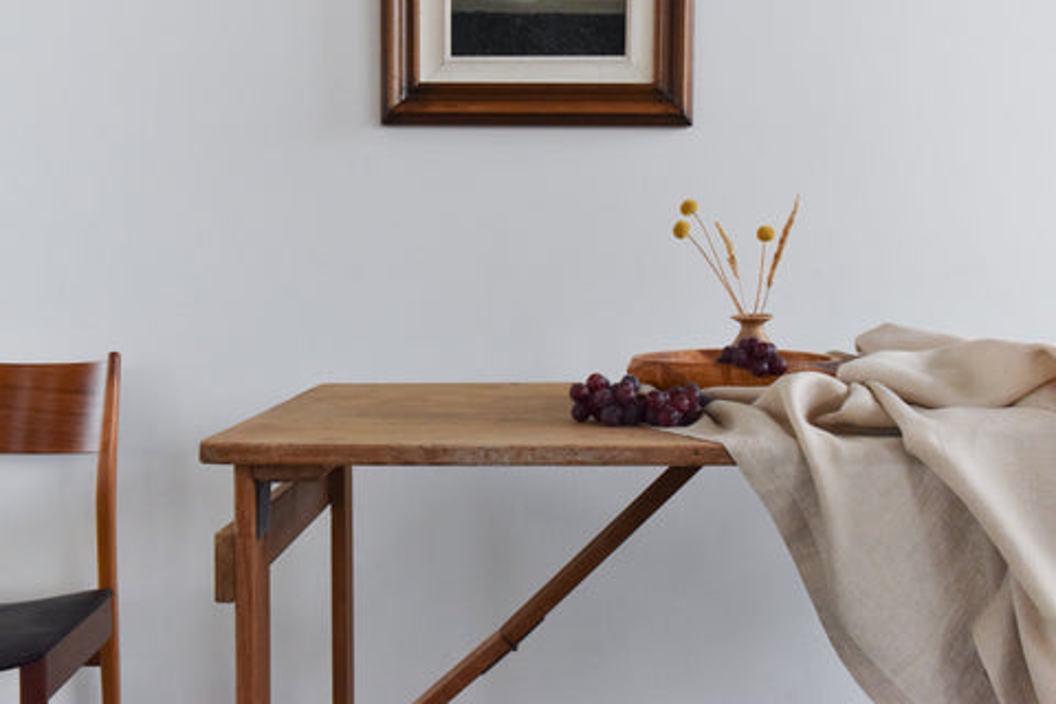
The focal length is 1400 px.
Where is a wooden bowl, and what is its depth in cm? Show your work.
Position in the image: (716, 370)
Opposite edges: (628, 370), (837, 366)
Size in the image = sqrt((837 - 628)^2 + (370 - 366)^2) = 209 px
True size ≈ 29.2 cm
Depth = focal length * true size / size in the image = 1400 * 29.2 / 209 = 195.6 cm
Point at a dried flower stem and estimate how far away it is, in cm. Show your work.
Position in the image: (779, 249)
Opposite edges: (764, 306), (797, 196)
Size in the image = sqrt((797 - 764)^2 + (306 - 196)^2) = 115 px
True size ≈ 17.2 cm
Depth = focal length * true size / size in the image = 1400 * 17.2 / 115 = 209.4 cm
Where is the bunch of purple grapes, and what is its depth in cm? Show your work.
Position in the image: (634, 403)
Opposite edges: (568, 394), (705, 405)
Size in the image = sqrt((705 - 568)^2 + (405 - 394)^2) = 137 px
True size ≈ 17.2 cm
Depth = focal length * true size / size in the image = 1400 * 17.2 / 137 = 175.8 cm
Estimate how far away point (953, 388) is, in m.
1.769
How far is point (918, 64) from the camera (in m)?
2.530
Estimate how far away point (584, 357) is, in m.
2.553
